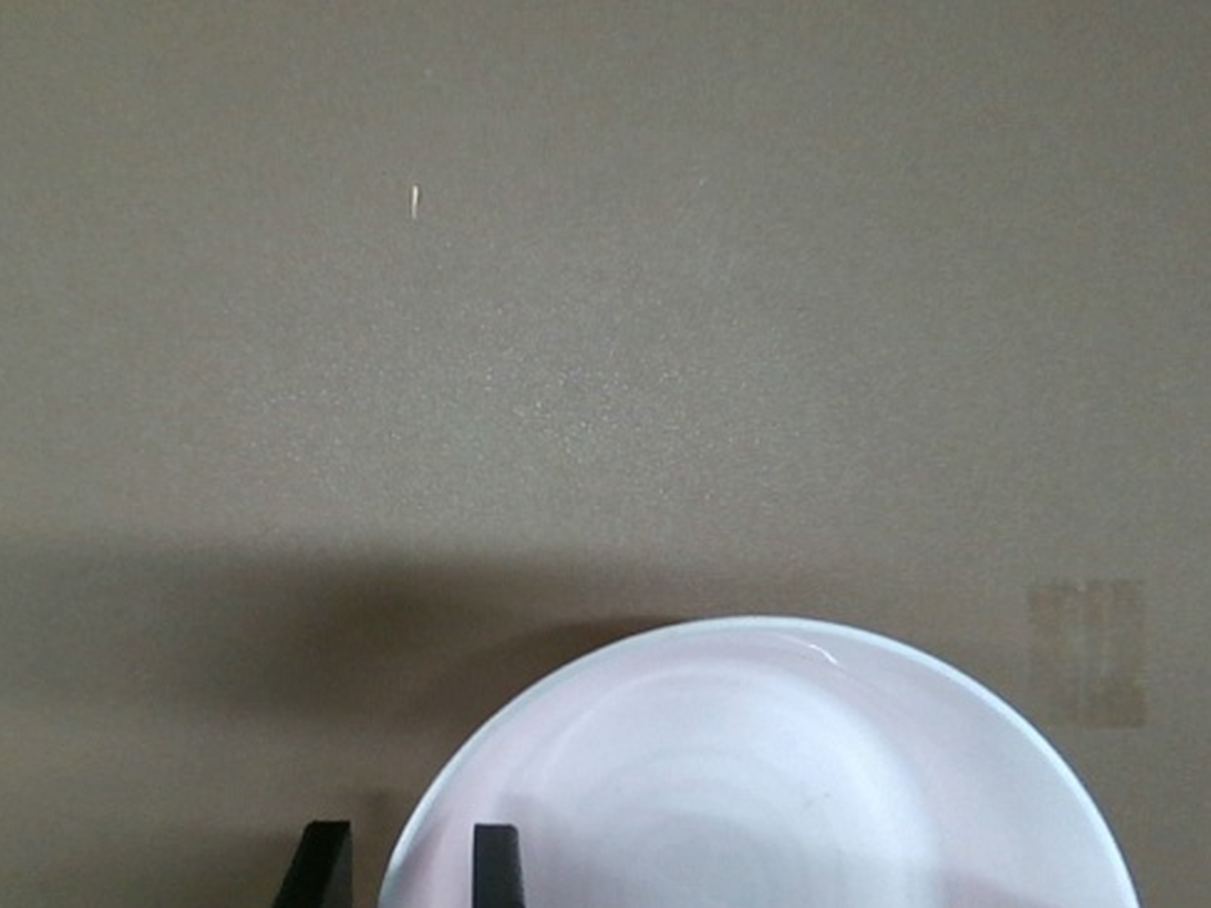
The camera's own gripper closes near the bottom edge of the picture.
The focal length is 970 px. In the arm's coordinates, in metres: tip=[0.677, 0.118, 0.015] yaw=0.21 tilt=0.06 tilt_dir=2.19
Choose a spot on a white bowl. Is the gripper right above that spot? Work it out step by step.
White bowl: pixel (800, 802)
Spot straight below the gripper: (409, 880)
Gap right in the picture: about 0.072 m
Gap up in the picture: about 0.006 m
Picture right, in the arm's axes = (cos(yaw), sin(yaw)) = (cos(0.21), sin(0.21)) = (0.978, 0.208)
Picture up, in the arm's axes = (-sin(yaw), cos(yaw)) = (-0.208, 0.978)
Move = gap right * picture right + gap up * picture up = 0.072 * (0.978, 0.208) + 0.006 * (-0.208, 0.978) = (0.069, 0.021) m
Target = tip + move = (0.677, 0.118) + (0.069, 0.021) = (0.746, 0.139) m
Distance to move = sqrt(0.069^2 + 0.021^2) = 0.072 m
Lined up (within 0.02 m)? 0.072 >= 0.02, so no
